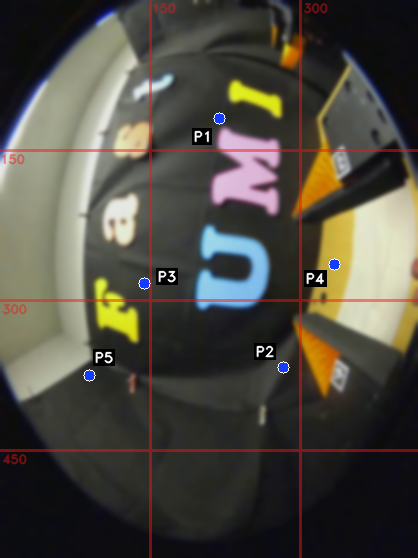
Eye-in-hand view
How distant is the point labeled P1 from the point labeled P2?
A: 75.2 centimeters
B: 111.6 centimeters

B: 111.6 centimeters

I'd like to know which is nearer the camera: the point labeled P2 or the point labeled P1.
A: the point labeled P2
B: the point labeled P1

B: the point labeled P1

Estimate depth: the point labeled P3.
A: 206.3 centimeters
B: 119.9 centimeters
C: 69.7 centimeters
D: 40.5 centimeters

C: 69.7 centimeters

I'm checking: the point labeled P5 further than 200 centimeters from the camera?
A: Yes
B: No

B: No

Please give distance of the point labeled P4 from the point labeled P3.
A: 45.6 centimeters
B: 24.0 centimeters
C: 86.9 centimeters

C: 86.9 centimeters

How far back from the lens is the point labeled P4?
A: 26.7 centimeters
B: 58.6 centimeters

B: 58.6 centimeters

